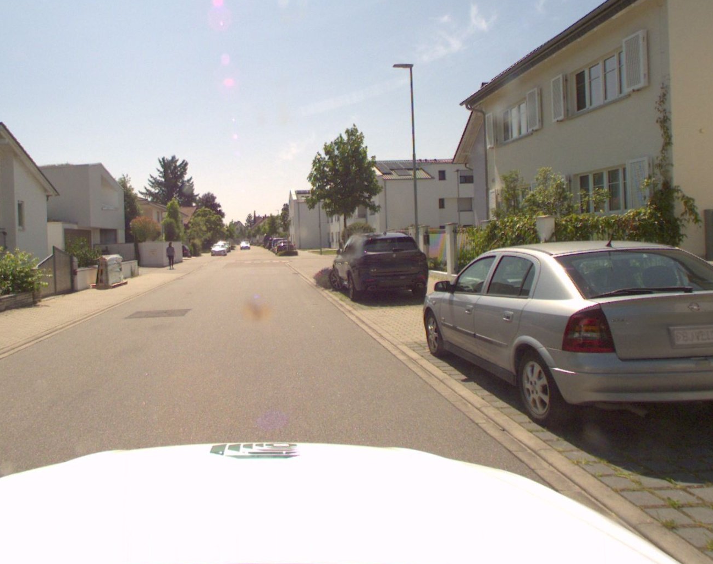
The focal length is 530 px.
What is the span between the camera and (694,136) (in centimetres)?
1324

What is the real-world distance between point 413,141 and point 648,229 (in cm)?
996

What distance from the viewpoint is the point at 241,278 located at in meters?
23.3

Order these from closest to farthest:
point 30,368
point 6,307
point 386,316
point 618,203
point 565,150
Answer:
point 30,368
point 386,316
point 6,307
point 618,203
point 565,150

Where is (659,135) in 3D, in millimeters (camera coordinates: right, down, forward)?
(6619, -3338, 13565)

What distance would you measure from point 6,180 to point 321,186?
13624mm

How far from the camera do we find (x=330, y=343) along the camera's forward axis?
8342mm

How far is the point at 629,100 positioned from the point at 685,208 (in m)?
2.99

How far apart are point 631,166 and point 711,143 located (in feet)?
4.88

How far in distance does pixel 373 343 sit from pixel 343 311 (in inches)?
155

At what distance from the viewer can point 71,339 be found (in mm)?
8532

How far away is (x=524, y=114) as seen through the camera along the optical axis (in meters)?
19.6

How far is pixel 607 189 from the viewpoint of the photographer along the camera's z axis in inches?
615

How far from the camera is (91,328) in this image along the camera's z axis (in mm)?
9863

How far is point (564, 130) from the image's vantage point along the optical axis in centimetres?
1704

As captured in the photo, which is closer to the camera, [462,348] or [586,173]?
[462,348]

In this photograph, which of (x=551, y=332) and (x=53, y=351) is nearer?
(x=551, y=332)

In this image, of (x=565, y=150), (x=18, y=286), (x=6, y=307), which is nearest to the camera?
(x=6, y=307)

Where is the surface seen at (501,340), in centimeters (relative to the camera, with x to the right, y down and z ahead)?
(122, 50, 522)

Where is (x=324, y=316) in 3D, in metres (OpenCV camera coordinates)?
(-0.77, 0.71, 11.29)

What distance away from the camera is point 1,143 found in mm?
18586

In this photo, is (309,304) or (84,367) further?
(309,304)

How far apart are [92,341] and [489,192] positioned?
680 inches
